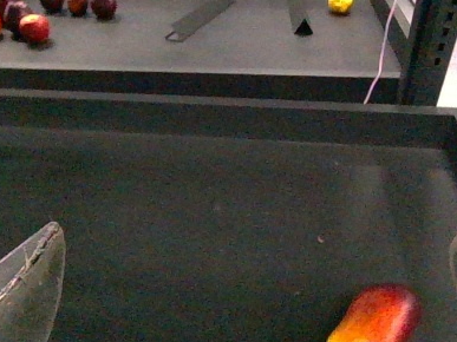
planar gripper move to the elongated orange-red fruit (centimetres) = 14 to the right, 32 down
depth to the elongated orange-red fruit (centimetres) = 46
